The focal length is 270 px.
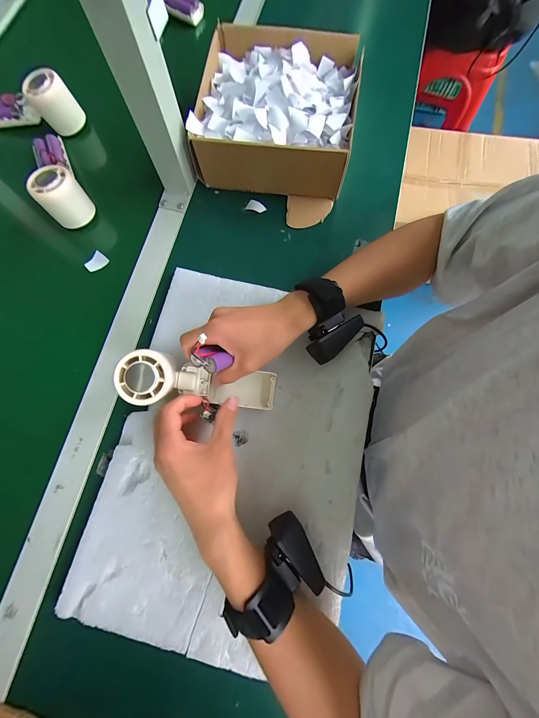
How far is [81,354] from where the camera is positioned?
0.460 m

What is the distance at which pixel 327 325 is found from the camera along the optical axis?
306 mm

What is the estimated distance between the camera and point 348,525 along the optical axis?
0.971 feet

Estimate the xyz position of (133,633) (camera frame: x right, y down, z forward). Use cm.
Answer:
(-13.7, 27.6, 27.1)

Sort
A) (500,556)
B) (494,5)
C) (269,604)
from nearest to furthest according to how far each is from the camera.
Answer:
(500,556)
(269,604)
(494,5)

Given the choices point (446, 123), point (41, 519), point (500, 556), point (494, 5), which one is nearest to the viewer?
point (500, 556)

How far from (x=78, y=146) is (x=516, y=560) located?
70.0 centimetres

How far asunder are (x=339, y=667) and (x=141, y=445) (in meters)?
0.272

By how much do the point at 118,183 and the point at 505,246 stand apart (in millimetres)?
553

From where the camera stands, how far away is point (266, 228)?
381 millimetres

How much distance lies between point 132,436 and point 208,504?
14.3 cm

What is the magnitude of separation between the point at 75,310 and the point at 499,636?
1.930 ft

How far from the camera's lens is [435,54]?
89.8cm

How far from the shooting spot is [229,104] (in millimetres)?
347

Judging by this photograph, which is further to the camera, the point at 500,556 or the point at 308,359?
the point at 308,359

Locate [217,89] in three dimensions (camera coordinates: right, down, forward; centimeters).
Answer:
(-7.1, -36.9, 36.9)

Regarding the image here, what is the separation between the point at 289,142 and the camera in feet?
1.141

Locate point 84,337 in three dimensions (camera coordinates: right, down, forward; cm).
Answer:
(-31.5, -3.7, 46.0)

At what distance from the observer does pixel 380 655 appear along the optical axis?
220 mm

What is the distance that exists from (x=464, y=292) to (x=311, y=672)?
394 millimetres

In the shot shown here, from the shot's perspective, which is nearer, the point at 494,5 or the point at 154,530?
the point at 154,530

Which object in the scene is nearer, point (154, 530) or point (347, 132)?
point (154, 530)

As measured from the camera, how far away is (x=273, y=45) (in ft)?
1.261
